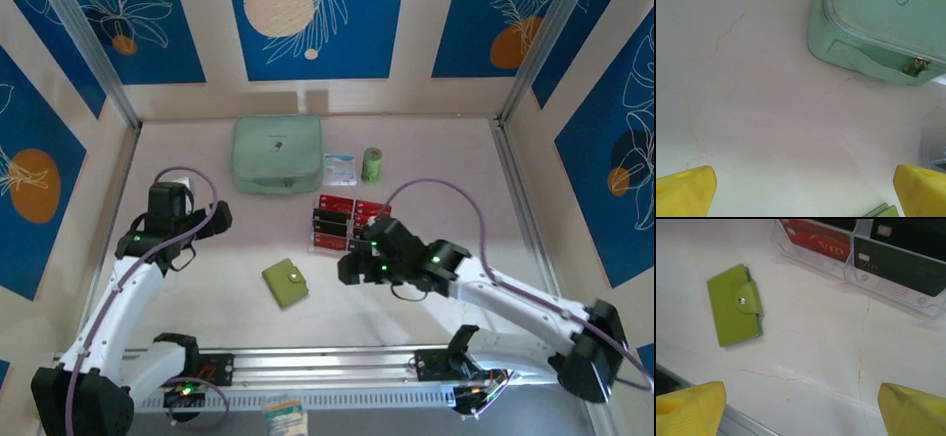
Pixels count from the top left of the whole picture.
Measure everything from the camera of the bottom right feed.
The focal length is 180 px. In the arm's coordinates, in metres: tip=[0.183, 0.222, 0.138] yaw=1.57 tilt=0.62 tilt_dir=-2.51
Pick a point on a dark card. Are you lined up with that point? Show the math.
Dark card: pixel (900, 264)
Spot straight below the gripper: (843, 358)
Error right in the image: about 0.057 m
Error up in the image: about 0.090 m
Image right, in the arm's axes = (cos(yaw), sin(yaw)) = (cos(1.57), sin(1.57)) = (0.001, 1.000)
Image up, in the arm's axes = (-sin(yaw), cos(yaw)) = (-1.000, 0.001)
Move = error right * image right + error up * image up = 0.057 * (0.001, 1.000) + 0.090 * (-1.000, 0.001) = (-0.090, 0.057) m
Target = tip + move = (0.183, 0.222) + (-0.090, 0.057) = (0.093, 0.279) m
Length of the move = sqrt((-0.090)^2 + 0.057^2) = 0.107 m
Lined up (within 0.02 m)? 0.107 >= 0.02, so no
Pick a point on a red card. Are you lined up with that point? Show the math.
Red card: pixel (817, 234)
Spot straight below the gripper: (843, 358)
Error right in the image: about -0.019 m
Error up in the image: about 0.131 m
Image right, in the arm's axes = (cos(yaw), sin(yaw)) = (cos(1.57), sin(1.57)) = (0.001, 1.000)
Image up, in the arm's axes = (-sin(yaw), cos(yaw)) = (-1.000, 0.001)
Move = error right * image right + error up * image up = -0.019 * (0.001, 1.000) + 0.131 * (-1.000, 0.001) = (-0.131, -0.019) m
Target = tip + move = (0.183, 0.222) + (-0.131, -0.019) = (0.052, 0.203) m
Length of the move = sqrt((-0.131)^2 + (-0.019)^2) = 0.132 m
Lined up (within 0.02 m)? 0.132 >= 0.02, so no
